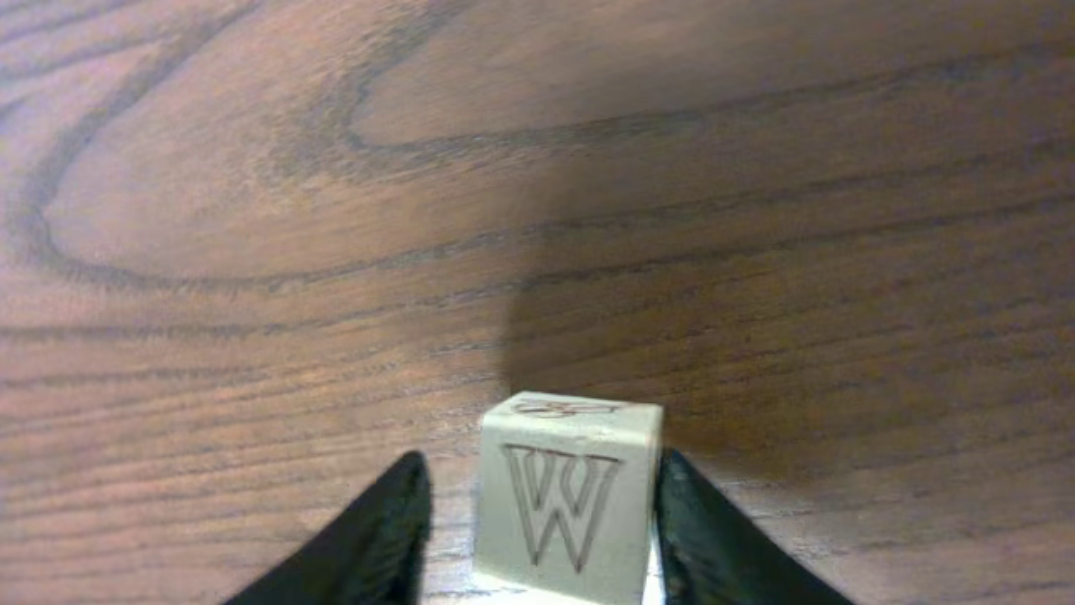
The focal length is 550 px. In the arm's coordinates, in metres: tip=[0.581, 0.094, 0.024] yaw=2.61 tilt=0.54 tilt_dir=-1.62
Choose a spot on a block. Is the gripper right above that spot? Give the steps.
Block: pixel (568, 446)
Going straight down, the gripper lands at: (531, 500)
Gap right in the image ≈ 0.007 m
Gap up in the image ≈ 0.010 m
Image right, in the arm's axes = (cos(yaw), sin(yaw)) = (cos(2.61), sin(2.61)) = (-0.862, 0.507)
Image up, in the arm's axes = (-sin(yaw), cos(yaw)) = (-0.507, -0.862)
Move = gap right × image right + gap up × image up = 0.007 × (-0.862, 0.507) + 0.010 × (-0.507, -0.862) = (-0.011, -0.005) m
New position = tip + move = (0.581, 0.094) + (-0.011, -0.005) = (0.570, 0.089) m
Distance to move = √((-0.011)² + (-0.005)²) = 0.012 m
Lined up (within 0.02 m)? 0.012 < 0.02, so yes
